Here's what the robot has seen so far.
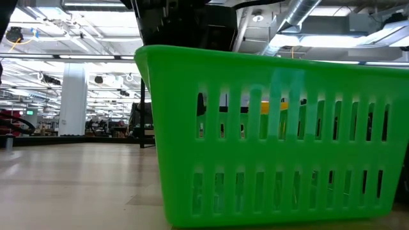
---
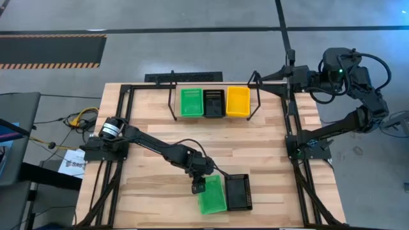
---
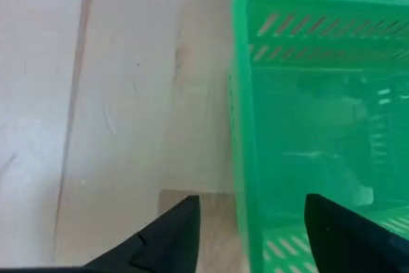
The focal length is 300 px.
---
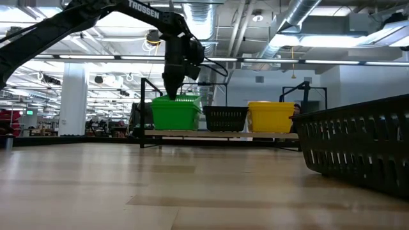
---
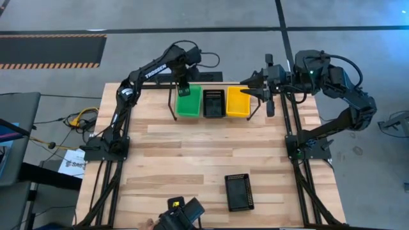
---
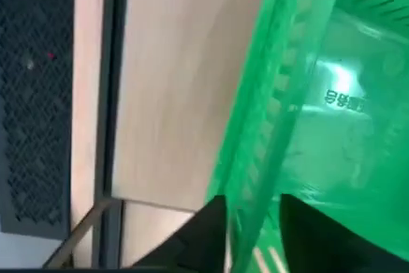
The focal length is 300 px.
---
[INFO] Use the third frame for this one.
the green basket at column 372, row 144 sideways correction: right by 7.1 cm
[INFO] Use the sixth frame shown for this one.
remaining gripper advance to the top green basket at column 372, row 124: 6.7 cm
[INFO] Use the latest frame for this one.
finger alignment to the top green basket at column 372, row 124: right by 7.1 cm; up by 1.4 cm
